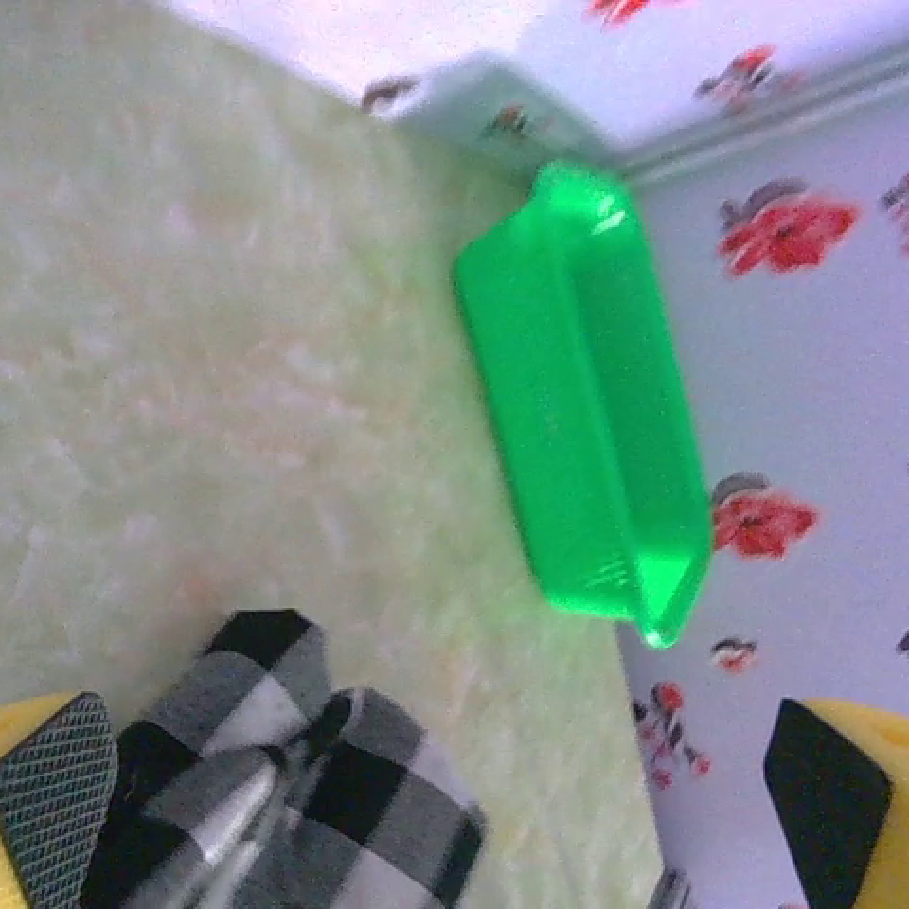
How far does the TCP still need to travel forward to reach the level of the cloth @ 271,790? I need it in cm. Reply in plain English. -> The fingertips would draw even with the cloth @ 271,790 after a forward move of 10.4 cm.
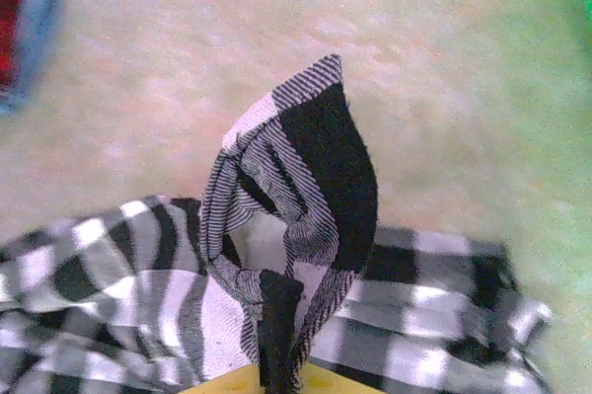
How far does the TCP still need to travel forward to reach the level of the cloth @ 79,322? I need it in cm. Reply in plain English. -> The fingertips would draw even with the cloth @ 79,322 after a forward move of 24.2 cm.
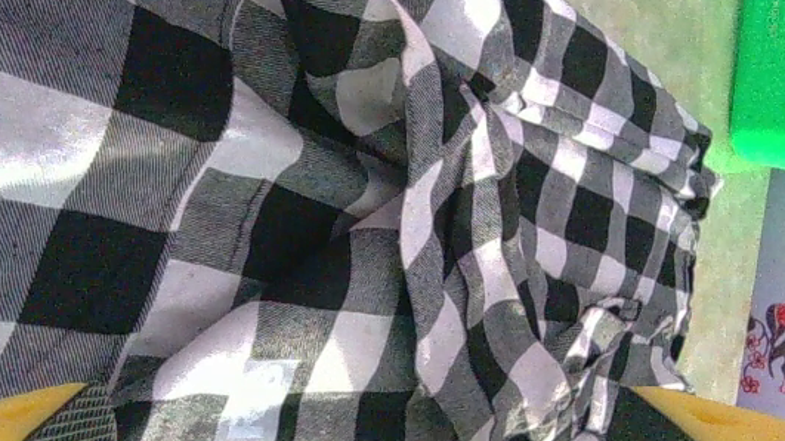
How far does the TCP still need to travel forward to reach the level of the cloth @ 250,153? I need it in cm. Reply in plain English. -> The fingertips would draw even with the cloth @ 250,153 after a forward move of 12.9 cm.
